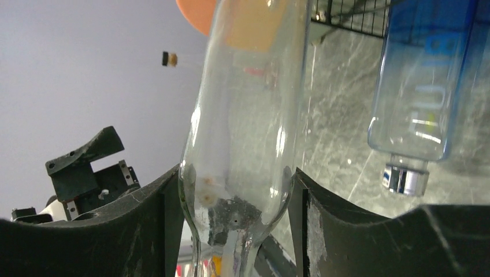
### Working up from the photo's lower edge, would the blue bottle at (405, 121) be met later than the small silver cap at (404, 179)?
Yes

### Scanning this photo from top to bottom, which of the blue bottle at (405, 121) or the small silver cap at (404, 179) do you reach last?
The small silver cap

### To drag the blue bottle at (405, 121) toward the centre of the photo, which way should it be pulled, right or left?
Left

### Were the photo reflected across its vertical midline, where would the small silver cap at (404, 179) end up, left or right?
Left

